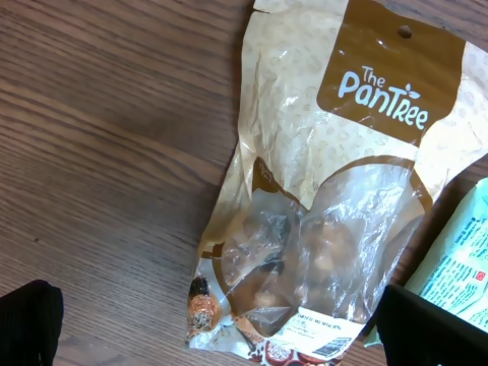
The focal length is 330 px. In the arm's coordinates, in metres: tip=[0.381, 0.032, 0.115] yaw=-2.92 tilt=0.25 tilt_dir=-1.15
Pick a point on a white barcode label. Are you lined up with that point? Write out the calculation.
White barcode label: at (319, 334)
Going straight down, the gripper lands at: (221, 200)
Error right in the image ≈ 0.058 m
Error up in the image ≈ -0.069 m
Image right, in the arm's axes = (cos(yaw), sin(yaw)) = (cos(-2.92), sin(-2.92)) = (-0.976, -0.220)
Image up, in the arm's axes = (-sin(yaw), cos(yaw)) = (0.220, -0.976)
Move = error right × image right + error up × image up = 0.058 × (-0.976, -0.220) + (-0.069) × (0.220, -0.976) = (-0.072, 0.055) m
New position = tip + move = (0.381, 0.032) + (-0.072, 0.055) = (0.309, 0.087) m
Distance to move = √((-0.072)² + 0.055²) = 0.091 m
Lined up (within 0.02 m)? 0.091 ≥ 0.02, so no
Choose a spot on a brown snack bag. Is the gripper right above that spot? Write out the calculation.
Brown snack bag: at (378, 100)
Going straight down, the gripper lands at: (221, 200)
Error right in the image ≈ 0.076 m
Error up in the image ≈ 0.061 m
Image right, in the arm's axes = (cos(yaw), sin(yaw)) = (cos(-2.92), sin(-2.92)) = (-0.976, -0.220)
Image up, in the arm's axes = (-sin(yaw), cos(yaw)) = (0.220, -0.976)
Move = error right × image right + error up × image up = 0.076 × (-0.976, -0.220) + 0.061 × (0.220, -0.976) = (-0.061, -0.076) m
New position = tip + move = (0.381, 0.032) + (-0.061, -0.076) = (0.320, -0.044) m
Distance to move = √((-0.061)² + (-0.076)²) = 0.097 m
Lined up (within 0.02 m)? 0.097 ≥ 0.02, so no
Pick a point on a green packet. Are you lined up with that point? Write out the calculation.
Green packet: at (475, 276)
Going straight down, the gripper lands at: (221, 200)
Error right in the image ≈ 0.148 m
Error up in the image ≈ -0.036 m
Image right, in the arm's axes = (cos(yaw), sin(yaw)) = (cos(-2.92), sin(-2.92)) = (-0.976, -0.220)
Image up, in the arm's axes = (-sin(yaw), cos(yaw)) = (0.220, -0.976)
Move = error right × image right + error up × image up = 0.148 × (-0.976, -0.220) + (-0.036) × (0.220, -0.976) = (-0.152, 0.003) m
New position = tip + move = (0.381, 0.032) + (-0.152, 0.003) = (0.229, 0.035) m
Distance to move = √((-0.152)² + 0.003²) = 0.152 m
Lined up (within 0.02 m)? 0.152 ≥ 0.02, so no
